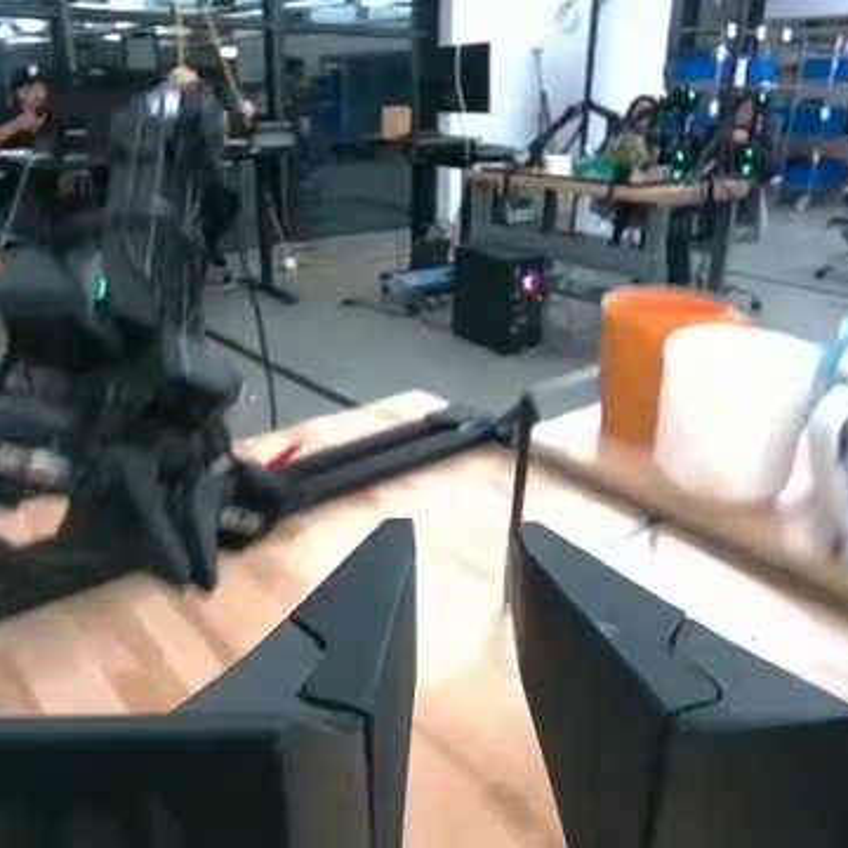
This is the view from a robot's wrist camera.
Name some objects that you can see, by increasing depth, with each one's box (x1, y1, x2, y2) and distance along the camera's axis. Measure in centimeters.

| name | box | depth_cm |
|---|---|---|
| white cup | [655, 325, 820, 504] | 42.9 |
| orange cup | [601, 285, 749, 448] | 50.6 |
| black computer tower | [452, 245, 549, 356] | 370.8 |
| black monitor | [419, 42, 490, 113] | 408.1 |
| blue storage bin | [671, 54, 728, 82] | 417.7 |
| cardboard box | [379, 106, 412, 139] | 444.1 |
| blue storage bin | [789, 101, 848, 137] | 503.8 |
| blue storage bin | [782, 158, 848, 193] | 514.0 |

